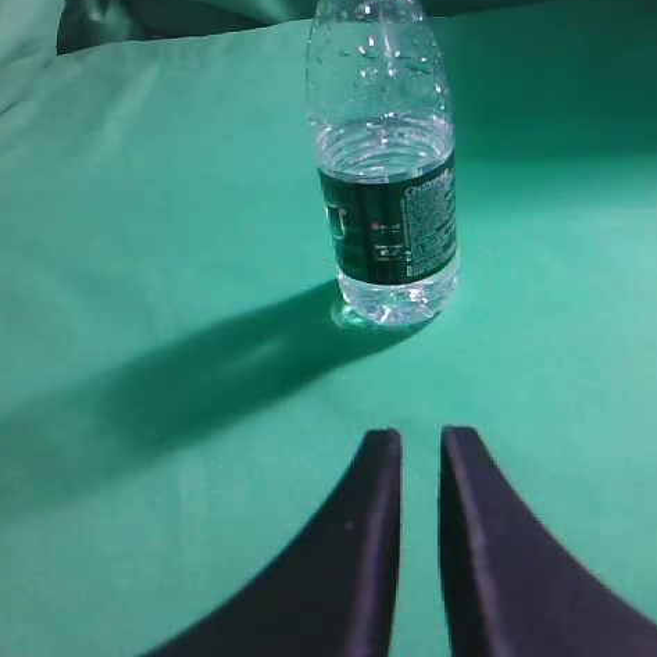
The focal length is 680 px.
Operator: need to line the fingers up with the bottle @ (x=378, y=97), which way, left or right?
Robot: left
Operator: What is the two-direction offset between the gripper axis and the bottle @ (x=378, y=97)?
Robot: left by 0.6 inches, up by 2.0 inches
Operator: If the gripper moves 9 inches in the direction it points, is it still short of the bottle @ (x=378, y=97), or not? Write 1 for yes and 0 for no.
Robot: 0
